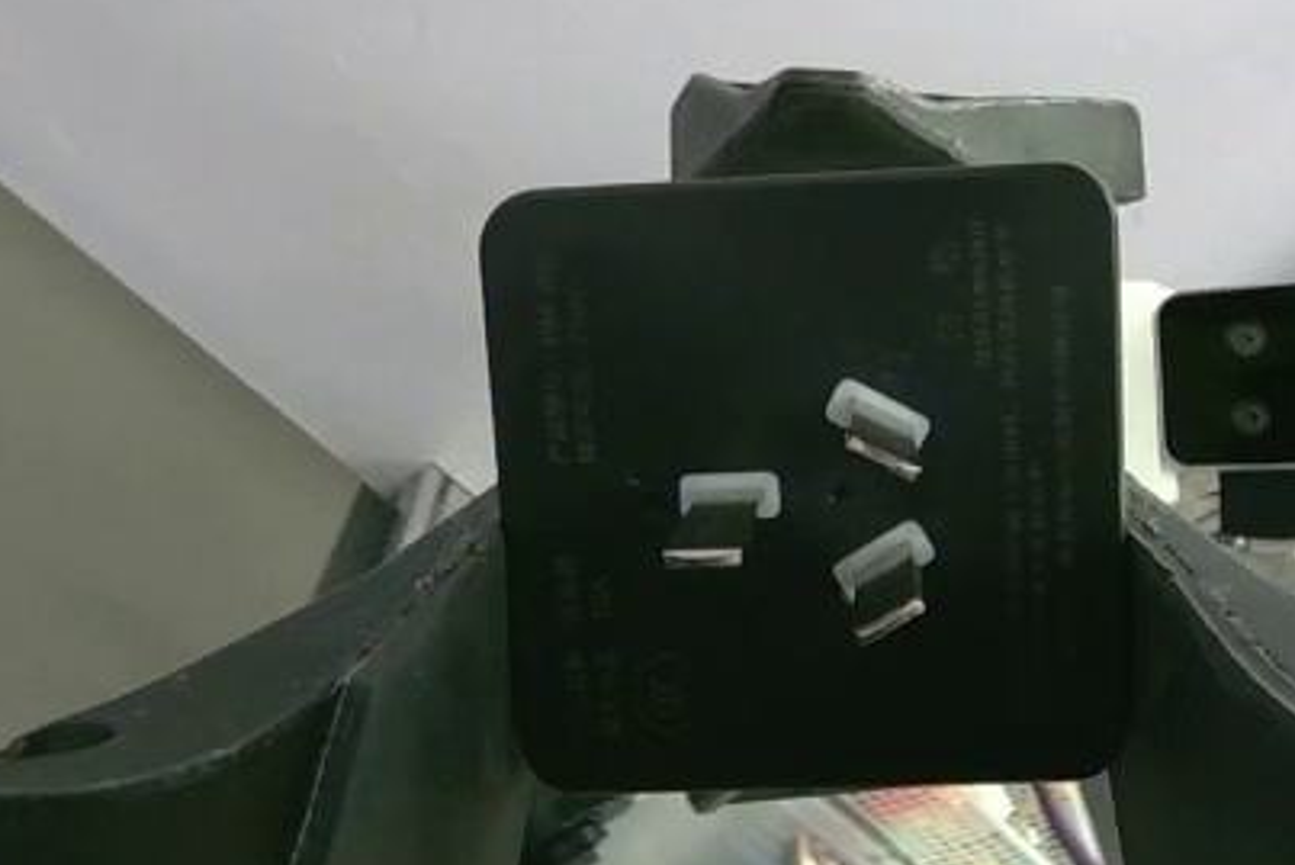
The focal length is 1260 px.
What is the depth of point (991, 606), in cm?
11.9
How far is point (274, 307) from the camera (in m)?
0.78
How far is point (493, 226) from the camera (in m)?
0.12
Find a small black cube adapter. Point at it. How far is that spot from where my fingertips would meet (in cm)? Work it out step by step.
Where the fingertips would meet: pixel (818, 501), depth ≈ 14.9 cm
Small black cube adapter: pixel (682, 329), depth ≈ 11.7 cm
Forward = object depth − fingertip depth = 11.7 − 14.9 = -3.2 cm
Right of the fingertips ≈ -1.3 cm
Down from the fingertips ≈ -2.0 cm
Distance = √(forward² + right² + down²) = √((-3.2)² + (-1.3)² + (-2.0)²) = 4.0 cm
